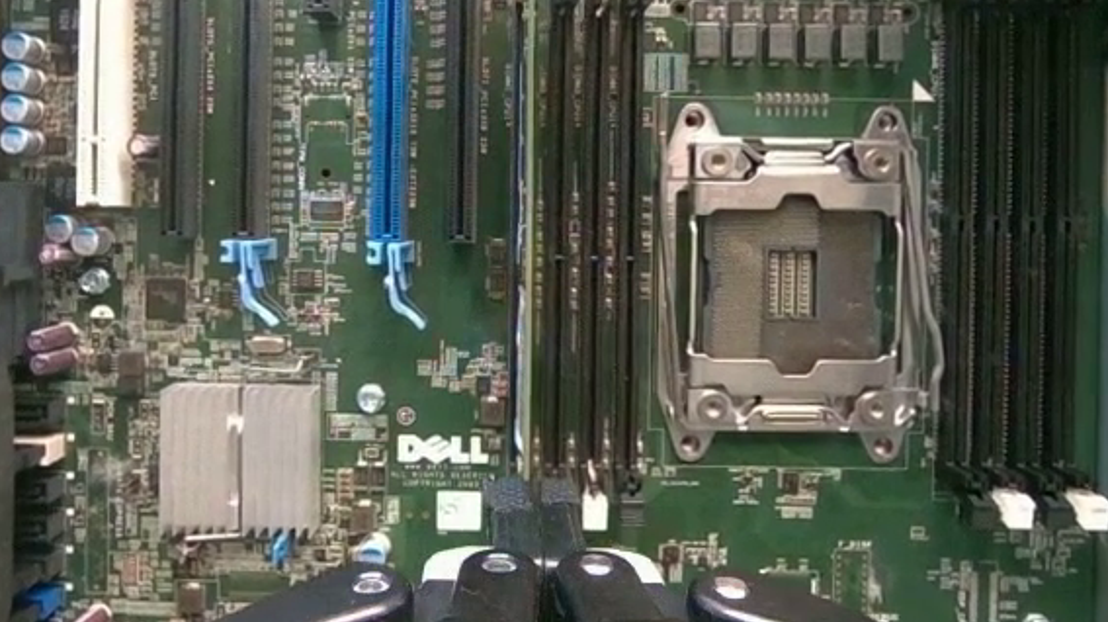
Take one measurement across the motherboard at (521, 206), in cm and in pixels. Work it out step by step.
Real span ≈ 30.7 cm
Opposite edges: (51, 203), (1096, 210)
Span in pixels = sqrt((1096 - 51)^2 + (210 - 203)^2) = 1045 px
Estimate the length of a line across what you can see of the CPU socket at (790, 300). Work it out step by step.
Real span ≈ 8.4 cm
Opposite edges: (789, 430), (792, 138)
Span in pixels = sqrt((792 - 789)^2 + (430 - 138)^2) = 292 px
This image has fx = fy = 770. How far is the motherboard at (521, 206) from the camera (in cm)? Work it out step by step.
Distance = focal length * real span / span in pixels = 770 * 30.7 / 1045 = 22.6 cm
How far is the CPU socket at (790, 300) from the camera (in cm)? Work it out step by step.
Distance = focal length * real span / span in pixels = 770 * 8.4 / 292 = 22.2 cm
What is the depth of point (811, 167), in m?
0.218
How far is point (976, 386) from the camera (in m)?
0.222
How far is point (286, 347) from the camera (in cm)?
22.7
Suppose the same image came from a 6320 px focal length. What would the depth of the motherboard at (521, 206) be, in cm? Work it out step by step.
Distance = focal length * real span / span in pixels = 6320 * 30.7 / 1045 = 185.7 cm
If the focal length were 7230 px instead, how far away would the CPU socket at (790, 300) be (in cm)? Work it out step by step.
Distance = focal length * real span / span in pixels = 7230 * 8.4 / 292 = 208.0 cm
